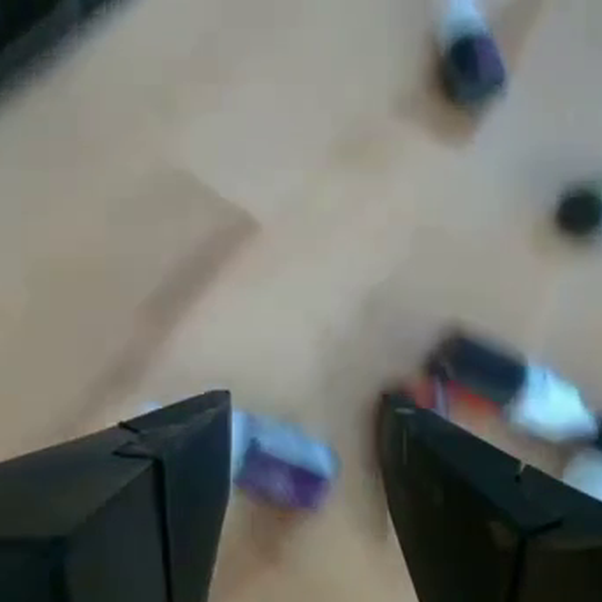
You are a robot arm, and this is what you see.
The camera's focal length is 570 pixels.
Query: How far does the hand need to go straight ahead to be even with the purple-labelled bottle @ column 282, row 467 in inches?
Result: 0.9 inches
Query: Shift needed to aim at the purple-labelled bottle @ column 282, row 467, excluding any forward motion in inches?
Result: left 0.2 inches / down 1.1 inches
